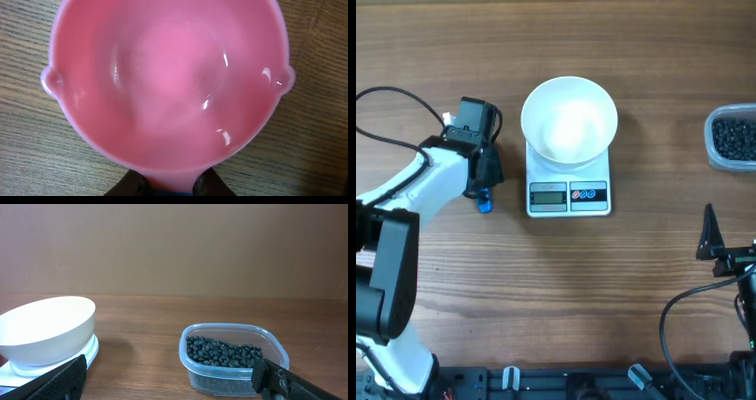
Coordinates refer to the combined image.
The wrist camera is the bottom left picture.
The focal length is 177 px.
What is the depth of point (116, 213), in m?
0.544
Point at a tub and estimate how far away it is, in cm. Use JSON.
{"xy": [233, 378], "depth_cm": 23.4}
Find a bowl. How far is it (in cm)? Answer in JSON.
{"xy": [46, 329], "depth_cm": 37.5}
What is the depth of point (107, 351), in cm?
38.3
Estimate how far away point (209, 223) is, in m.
0.531
